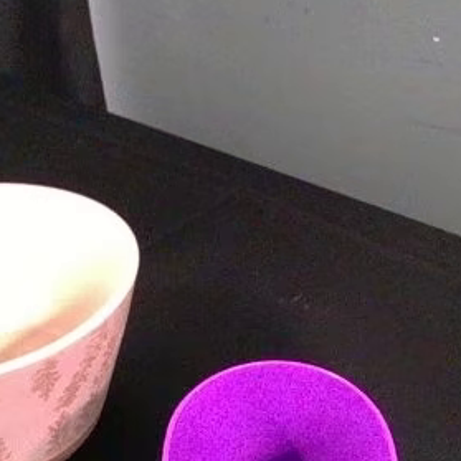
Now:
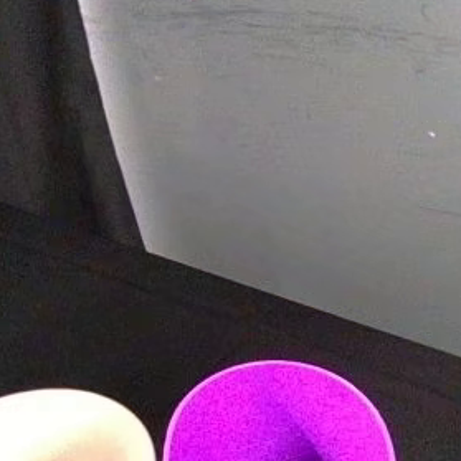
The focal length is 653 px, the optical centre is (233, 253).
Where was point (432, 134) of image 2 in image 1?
[436, 40]
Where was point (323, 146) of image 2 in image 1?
[317, 47]
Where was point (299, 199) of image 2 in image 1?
[285, 105]
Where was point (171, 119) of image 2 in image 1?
[156, 9]
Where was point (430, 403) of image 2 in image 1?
[430, 272]
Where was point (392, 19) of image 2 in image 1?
out of view
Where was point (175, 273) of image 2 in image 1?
[155, 137]
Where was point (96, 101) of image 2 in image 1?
out of view
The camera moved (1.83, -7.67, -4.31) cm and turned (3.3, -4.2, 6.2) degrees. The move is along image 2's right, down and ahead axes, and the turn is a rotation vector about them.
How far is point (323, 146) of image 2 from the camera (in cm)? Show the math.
Same point in image 1: (317, 47)
Lens distortion: small
Corrected for the turn = (317, 47) rotated by (-3.3, 4.2, -6.2) degrees = (344, 75)
Parallax in y = 75 - 146 = -71 px
Pixels from centre = 75 - 253 = -178 px
Depth = (focal length * move down - pixels from centre * move ahead) / parallax = (653 * (-7.67) - (-178) * (-4.31)) / (-71) = (-5008.51 - 767.18) / (-71) = -5775.69 / (-71) = 81.3 cm
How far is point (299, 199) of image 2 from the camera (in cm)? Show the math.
Same point in image 1: (285, 105)
Lens distortion: small
Corrected for the turn = (285, 105) rotated by (-3.3, 4.2, -6.2) degrees = (318, 136)
Parallax in y = 136 - 199 = -63 px
Pixels from centre = 136 - 253 = -117 px
Depth = (focal length * move down - pixels from centre * move ahead) / parallax = (653 * (-7.67) - (-117) * (-4.31)) / (-63) = (-5008.51 - 504.27) / (-63) = -5512.78 / (-63) = 87.5 cm
